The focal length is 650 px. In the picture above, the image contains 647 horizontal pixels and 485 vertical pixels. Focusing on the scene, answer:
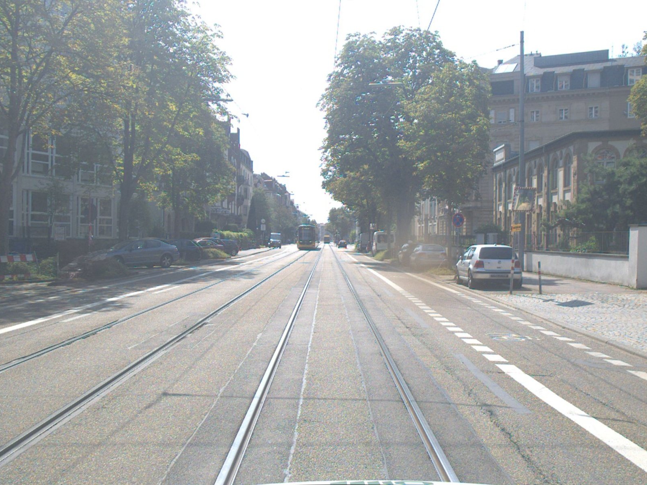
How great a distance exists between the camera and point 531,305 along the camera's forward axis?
53.0 feet

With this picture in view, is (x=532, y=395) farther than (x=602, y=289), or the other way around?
(x=602, y=289)

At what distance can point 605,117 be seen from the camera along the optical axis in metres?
64.7

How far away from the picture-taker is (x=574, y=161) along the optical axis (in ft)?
134

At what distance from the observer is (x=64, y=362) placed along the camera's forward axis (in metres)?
7.90

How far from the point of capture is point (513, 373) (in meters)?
7.63

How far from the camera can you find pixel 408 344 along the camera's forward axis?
9.44m

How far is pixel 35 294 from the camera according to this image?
17843 millimetres

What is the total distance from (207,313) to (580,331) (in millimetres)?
7211

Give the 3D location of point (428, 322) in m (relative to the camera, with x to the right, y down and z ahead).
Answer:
(1.99, 1.45, 12.34)

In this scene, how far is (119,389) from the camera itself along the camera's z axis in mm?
6744

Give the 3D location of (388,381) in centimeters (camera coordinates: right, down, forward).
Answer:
(69, 140, 688)

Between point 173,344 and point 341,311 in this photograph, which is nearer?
point 173,344

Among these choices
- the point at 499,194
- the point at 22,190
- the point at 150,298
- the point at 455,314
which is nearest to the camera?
the point at 455,314

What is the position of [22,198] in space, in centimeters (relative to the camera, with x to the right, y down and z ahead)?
(-1678, -235, 3699)

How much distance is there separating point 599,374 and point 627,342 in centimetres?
325

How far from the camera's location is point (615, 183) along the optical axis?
34114mm

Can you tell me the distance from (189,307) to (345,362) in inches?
275

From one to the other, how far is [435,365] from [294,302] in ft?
25.2

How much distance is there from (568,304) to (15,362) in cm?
1322

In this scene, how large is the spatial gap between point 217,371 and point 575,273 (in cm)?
2092

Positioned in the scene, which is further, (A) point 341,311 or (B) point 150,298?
(B) point 150,298

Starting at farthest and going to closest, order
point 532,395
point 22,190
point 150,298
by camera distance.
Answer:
point 22,190 > point 150,298 > point 532,395
